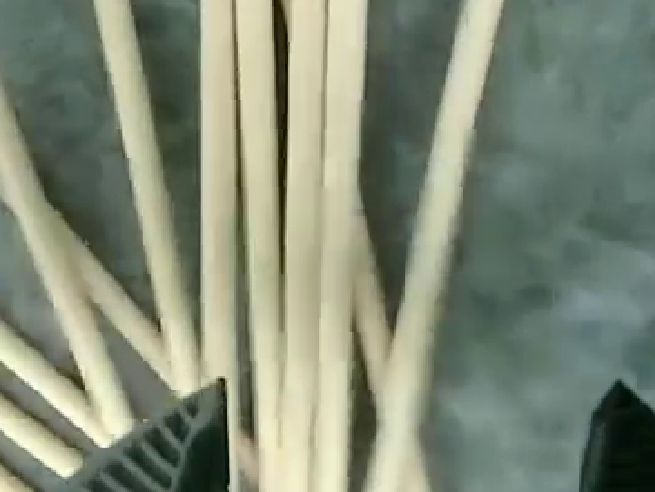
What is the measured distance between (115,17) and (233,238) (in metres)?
0.03

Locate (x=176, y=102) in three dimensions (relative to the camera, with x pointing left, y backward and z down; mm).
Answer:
(21, -116, -20)

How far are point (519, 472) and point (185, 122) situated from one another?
0.241 ft

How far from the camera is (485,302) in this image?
0.394 feet

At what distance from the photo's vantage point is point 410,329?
0.12 m

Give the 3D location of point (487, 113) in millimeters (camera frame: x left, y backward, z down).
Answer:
(-21, -111, -18)

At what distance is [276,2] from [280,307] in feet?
0.14

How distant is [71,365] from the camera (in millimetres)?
132

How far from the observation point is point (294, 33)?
10.6cm

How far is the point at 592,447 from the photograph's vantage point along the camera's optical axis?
0.11 metres

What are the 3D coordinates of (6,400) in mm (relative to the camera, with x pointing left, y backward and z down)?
(53, -135, 26)

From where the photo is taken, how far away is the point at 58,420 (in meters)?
0.14

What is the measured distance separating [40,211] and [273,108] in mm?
39

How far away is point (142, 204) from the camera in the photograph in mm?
117

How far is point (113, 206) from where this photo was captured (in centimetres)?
12.2

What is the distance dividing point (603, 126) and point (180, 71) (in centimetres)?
5.7

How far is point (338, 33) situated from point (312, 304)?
0.04m

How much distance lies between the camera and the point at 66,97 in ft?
0.39
